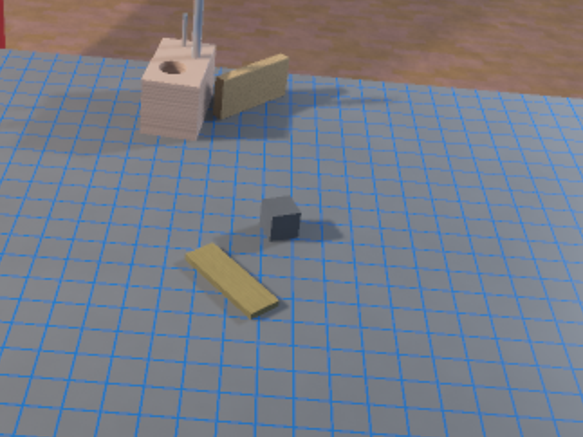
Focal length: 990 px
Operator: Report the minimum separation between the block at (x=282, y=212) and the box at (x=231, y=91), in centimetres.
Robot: 15.8
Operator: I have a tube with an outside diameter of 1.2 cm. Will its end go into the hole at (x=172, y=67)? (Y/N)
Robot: Y
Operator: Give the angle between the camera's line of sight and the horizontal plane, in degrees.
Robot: 36
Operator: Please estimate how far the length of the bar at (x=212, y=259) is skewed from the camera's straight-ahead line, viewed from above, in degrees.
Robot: 45
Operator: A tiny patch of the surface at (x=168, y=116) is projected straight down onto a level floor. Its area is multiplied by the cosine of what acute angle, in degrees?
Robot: 90
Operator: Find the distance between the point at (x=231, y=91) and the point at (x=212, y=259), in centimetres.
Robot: 21.9
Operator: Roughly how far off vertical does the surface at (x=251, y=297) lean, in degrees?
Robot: 89
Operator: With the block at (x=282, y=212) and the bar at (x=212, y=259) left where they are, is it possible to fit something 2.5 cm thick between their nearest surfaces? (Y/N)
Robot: Y
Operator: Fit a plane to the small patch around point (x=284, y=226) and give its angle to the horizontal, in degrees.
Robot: 90
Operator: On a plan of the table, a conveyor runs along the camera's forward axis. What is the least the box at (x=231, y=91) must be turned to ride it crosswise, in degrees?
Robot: 45
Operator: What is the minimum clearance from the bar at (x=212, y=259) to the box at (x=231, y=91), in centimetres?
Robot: 19.0
